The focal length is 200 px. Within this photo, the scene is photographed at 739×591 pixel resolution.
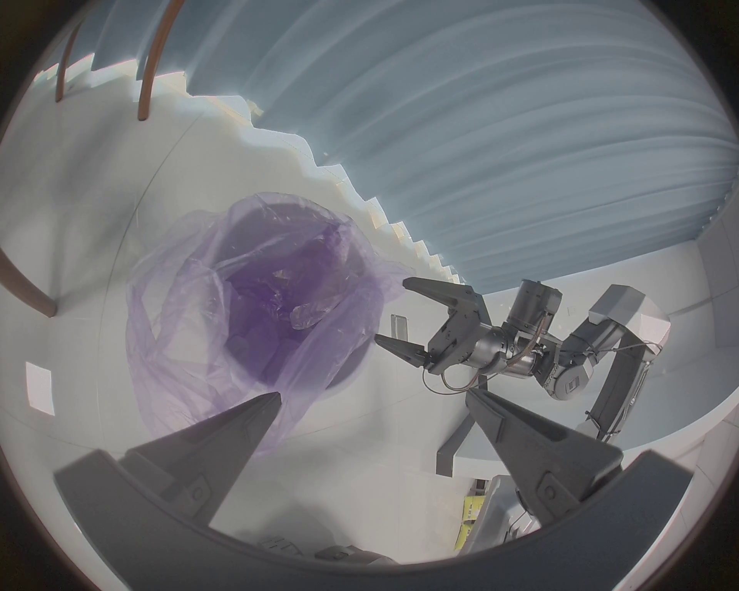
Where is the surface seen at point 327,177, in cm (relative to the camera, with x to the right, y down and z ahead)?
(-14.7, -40.8, 61.6)

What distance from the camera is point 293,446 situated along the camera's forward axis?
363 mm

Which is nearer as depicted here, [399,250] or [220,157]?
[220,157]

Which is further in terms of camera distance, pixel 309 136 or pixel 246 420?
pixel 309 136

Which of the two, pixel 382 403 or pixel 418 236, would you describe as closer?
pixel 382 403

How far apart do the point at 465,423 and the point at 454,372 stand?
1.229ft

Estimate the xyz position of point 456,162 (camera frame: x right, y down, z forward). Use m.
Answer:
(0.288, -0.445, 0.555)

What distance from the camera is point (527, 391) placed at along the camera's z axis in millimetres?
1358

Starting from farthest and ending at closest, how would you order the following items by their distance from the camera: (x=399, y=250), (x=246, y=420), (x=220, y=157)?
1. (x=399, y=250)
2. (x=220, y=157)
3. (x=246, y=420)

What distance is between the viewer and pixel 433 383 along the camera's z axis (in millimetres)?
920

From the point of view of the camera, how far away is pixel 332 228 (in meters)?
0.242

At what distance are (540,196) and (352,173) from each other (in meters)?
0.765

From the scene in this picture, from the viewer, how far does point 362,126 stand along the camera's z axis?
417mm

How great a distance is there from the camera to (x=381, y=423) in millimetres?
591

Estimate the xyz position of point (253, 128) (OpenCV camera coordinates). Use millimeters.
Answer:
(-328, -474, 406)

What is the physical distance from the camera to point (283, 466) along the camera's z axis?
33.1 centimetres

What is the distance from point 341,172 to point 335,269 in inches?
22.88

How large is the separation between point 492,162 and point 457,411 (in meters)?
1.358

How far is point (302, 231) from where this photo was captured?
8.55 inches

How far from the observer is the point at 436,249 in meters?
1.078

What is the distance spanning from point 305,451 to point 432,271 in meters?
1.087

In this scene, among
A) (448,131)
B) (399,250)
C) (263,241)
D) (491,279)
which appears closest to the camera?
(263,241)

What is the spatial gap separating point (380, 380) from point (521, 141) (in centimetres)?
89.3
